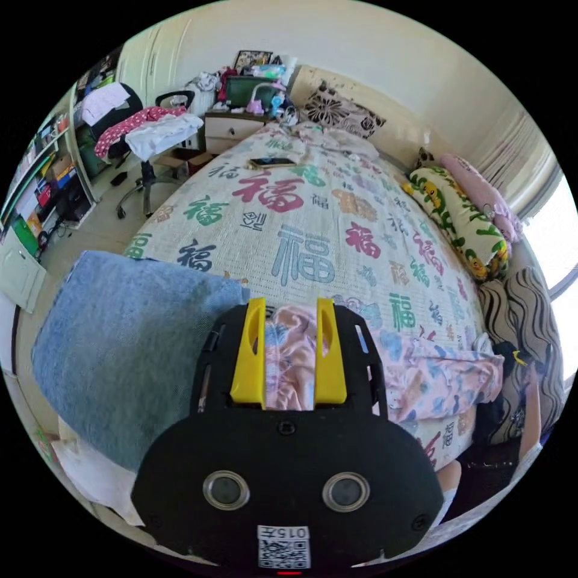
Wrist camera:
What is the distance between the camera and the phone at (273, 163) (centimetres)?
roughly 42.7 centimetres

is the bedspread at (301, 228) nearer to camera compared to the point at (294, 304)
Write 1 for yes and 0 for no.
0

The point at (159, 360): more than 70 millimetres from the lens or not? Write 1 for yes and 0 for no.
1

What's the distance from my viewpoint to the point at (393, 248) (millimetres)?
roughly 398 millimetres

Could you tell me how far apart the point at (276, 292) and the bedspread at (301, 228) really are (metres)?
roughly 0.160 metres

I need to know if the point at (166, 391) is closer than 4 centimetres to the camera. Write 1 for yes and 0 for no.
0

